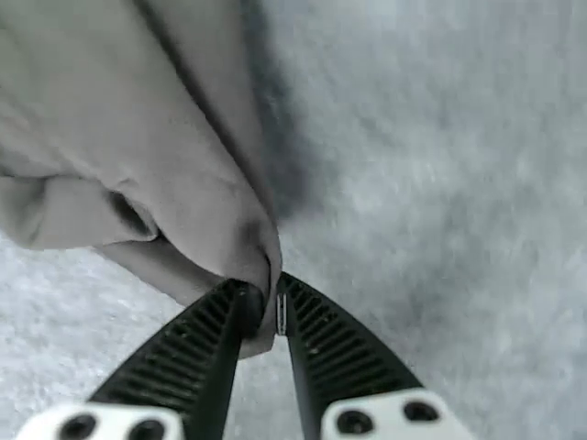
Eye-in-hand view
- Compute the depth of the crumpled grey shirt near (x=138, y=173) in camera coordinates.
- It's about 15 centimeters away.
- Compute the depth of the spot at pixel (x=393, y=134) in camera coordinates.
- It's about 20 centimeters away.
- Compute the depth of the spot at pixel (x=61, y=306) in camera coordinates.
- It's about 23 centimeters away.
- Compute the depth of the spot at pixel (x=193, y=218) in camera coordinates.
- It's about 15 centimeters away.
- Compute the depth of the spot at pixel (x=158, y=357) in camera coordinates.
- It's about 9 centimeters away.
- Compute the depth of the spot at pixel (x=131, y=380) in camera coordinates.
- It's about 8 centimeters away.
